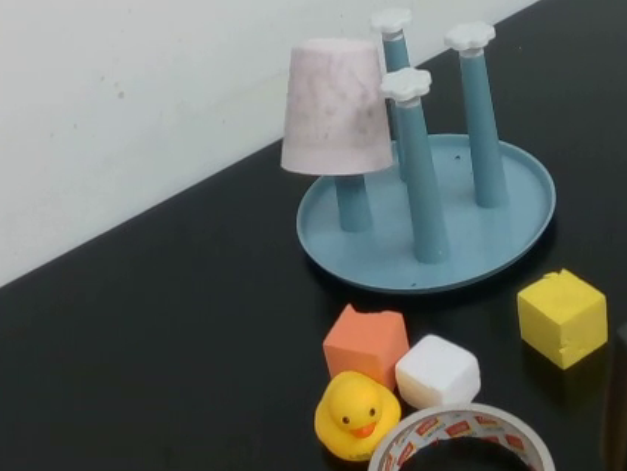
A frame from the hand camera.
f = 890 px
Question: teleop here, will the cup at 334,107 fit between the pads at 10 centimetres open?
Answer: Yes.

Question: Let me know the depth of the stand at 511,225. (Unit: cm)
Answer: Maybe 64.1 centimetres.

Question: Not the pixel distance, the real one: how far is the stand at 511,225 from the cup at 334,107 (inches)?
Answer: It comes to 6.3 inches.

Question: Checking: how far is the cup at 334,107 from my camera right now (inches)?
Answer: That's 23.1 inches.

